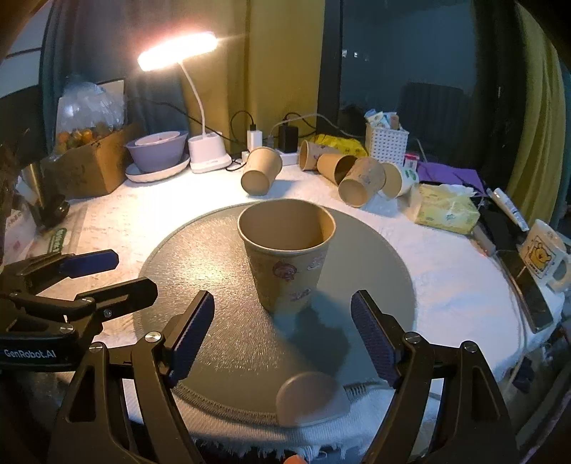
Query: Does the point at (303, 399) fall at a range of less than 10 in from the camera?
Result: Yes.
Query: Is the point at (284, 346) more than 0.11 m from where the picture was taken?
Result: Yes.
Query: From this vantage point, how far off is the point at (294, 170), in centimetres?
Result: Close to 50.0 cm.
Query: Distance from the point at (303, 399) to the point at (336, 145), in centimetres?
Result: Around 52.2 cm.
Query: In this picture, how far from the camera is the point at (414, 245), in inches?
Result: Estimated at 10.9 in.
